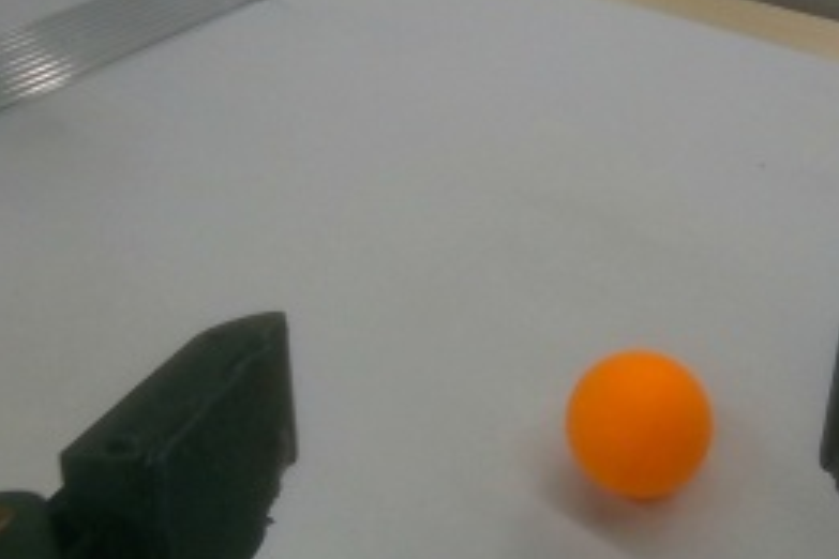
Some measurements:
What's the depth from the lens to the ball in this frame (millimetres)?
185 mm.
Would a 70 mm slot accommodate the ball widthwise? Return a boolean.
True
